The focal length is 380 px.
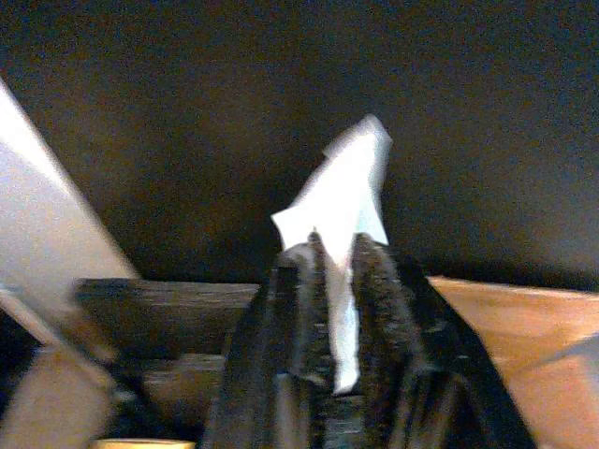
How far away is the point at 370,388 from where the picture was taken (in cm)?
8.1

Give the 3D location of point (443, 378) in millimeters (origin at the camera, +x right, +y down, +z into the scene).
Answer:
(23, 25, 60)

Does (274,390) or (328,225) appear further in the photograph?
(328,225)

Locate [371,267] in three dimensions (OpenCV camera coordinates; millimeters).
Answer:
(16, 11, 86)

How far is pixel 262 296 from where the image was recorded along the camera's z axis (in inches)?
2.93

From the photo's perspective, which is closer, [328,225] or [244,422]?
[244,422]

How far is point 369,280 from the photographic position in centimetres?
8.4

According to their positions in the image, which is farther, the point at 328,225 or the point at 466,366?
the point at 328,225

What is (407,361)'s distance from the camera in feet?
0.207

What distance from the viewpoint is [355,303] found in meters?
0.093

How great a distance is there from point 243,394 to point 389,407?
0.028 metres

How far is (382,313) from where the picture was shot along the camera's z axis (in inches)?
2.84

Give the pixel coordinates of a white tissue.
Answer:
(342, 201)

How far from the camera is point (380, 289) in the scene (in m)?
0.078

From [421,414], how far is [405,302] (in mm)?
19

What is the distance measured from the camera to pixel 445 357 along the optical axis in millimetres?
62

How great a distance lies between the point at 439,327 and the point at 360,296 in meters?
0.023
